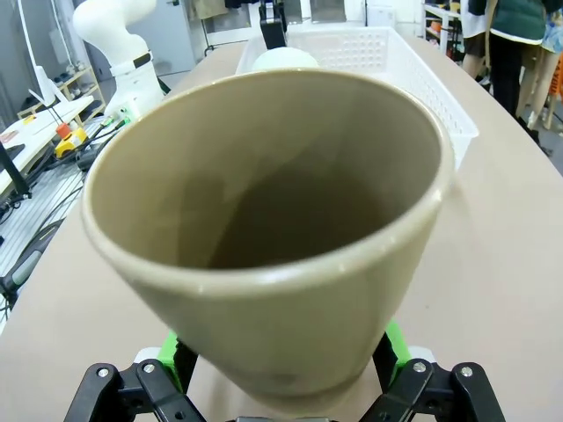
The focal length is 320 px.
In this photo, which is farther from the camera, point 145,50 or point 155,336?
point 145,50

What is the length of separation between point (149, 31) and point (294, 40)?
3700 millimetres

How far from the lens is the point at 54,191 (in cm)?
64.7

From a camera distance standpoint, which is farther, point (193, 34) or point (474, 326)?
point (193, 34)

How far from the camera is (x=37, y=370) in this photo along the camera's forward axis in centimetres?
18.6

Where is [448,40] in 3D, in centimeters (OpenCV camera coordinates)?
(140.1, -155.8, 215.5)

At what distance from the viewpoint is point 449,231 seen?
243 mm

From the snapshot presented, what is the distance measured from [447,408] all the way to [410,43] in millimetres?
827

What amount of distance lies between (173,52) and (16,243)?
3.540m

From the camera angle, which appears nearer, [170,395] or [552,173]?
[170,395]

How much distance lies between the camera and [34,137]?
0.794 meters

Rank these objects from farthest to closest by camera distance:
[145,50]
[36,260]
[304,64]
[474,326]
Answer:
1. [145,50]
2. [36,260]
3. [304,64]
4. [474,326]

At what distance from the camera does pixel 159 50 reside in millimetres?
3274

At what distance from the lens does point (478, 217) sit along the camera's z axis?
24.9 cm

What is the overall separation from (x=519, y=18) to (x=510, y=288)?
165.0 centimetres

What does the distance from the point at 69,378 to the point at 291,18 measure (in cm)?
392.7

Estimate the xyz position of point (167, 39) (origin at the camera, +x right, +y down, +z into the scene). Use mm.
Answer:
(-1361, -2166, 3167)

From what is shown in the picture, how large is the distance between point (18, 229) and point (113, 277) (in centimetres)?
56.6

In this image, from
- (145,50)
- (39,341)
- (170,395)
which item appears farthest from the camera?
(145,50)

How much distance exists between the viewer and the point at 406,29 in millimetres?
3076

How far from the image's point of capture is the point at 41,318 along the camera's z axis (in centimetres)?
22.3

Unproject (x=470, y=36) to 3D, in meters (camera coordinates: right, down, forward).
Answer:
(1.211, -1.211, 1.572)

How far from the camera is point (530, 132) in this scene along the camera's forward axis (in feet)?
5.327
